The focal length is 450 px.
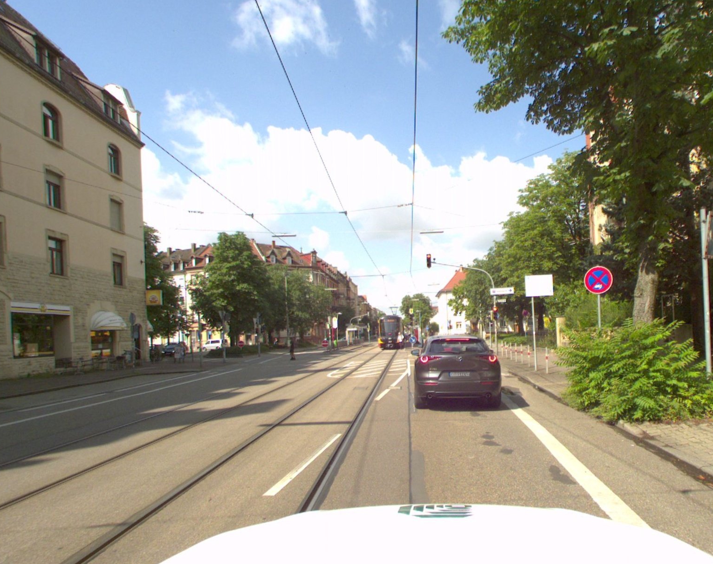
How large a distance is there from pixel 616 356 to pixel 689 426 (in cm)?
152

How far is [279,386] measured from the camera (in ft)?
49.0

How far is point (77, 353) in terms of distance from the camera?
27.2 metres

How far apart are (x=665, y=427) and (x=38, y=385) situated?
2297 cm

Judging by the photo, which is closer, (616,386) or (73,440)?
(616,386)

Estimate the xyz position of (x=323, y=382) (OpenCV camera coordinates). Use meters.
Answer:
(-0.98, 3.36, 15.29)

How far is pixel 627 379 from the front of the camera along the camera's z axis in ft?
22.6

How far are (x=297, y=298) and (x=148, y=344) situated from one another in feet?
116

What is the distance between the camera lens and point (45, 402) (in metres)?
16.2

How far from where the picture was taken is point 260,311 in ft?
171

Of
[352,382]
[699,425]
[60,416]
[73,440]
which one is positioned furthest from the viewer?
[352,382]

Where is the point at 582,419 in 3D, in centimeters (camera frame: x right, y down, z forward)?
(400, 237, 724)

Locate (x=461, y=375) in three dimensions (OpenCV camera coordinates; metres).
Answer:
(2.11, 1.82, 8.57)

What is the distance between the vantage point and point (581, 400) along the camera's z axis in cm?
812

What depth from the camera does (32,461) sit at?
6810 millimetres

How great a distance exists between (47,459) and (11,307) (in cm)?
2011

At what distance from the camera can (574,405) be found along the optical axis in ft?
27.8

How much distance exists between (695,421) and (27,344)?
3169 centimetres

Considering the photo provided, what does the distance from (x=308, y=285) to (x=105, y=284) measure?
4835 centimetres

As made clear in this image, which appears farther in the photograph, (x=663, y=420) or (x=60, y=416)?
(x=60, y=416)

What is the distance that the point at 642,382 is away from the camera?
6631 mm

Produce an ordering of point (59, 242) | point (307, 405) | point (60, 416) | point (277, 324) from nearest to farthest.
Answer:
point (307, 405), point (60, 416), point (59, 242), point (277, 324)
